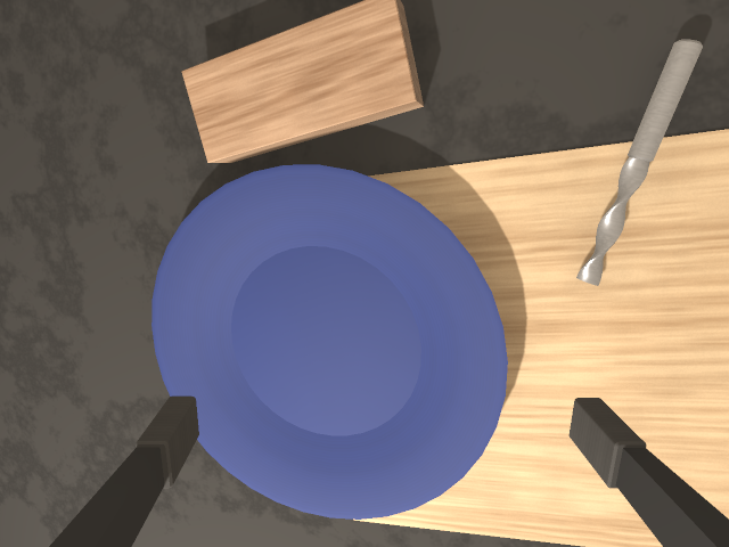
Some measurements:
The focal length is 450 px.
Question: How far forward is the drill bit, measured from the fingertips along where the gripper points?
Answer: About 96 mm

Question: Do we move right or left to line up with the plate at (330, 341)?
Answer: Left

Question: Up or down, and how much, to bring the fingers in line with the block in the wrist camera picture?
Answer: Up: 98 mm

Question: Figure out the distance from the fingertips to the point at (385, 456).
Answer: About 166 mm

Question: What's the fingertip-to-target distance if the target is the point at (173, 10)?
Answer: About 253 mm

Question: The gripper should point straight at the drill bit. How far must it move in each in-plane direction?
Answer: Right: 118 mm, up: 67 mm

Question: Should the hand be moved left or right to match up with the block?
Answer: Left

